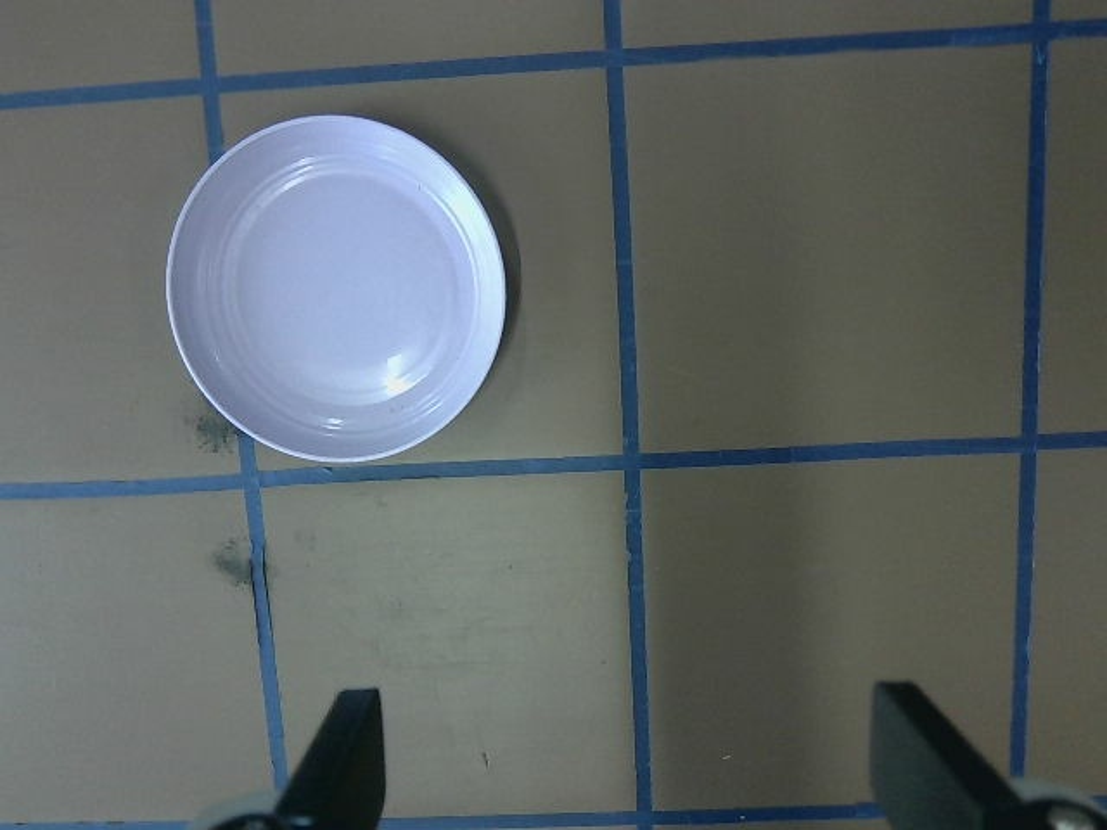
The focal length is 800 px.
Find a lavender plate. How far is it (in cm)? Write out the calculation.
Location: (338, 286)
Opposite edges: (335, 116), (335, 462)
Apparent span = 462 − 116 = 346 px
Physical span ≈ 20.0 cm
Depth = focal length × physical span / apparent span = 800 × 20.0 / 346 = 46.2 cm
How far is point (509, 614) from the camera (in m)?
0.51
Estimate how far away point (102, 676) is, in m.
0.53
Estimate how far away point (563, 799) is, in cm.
52.7
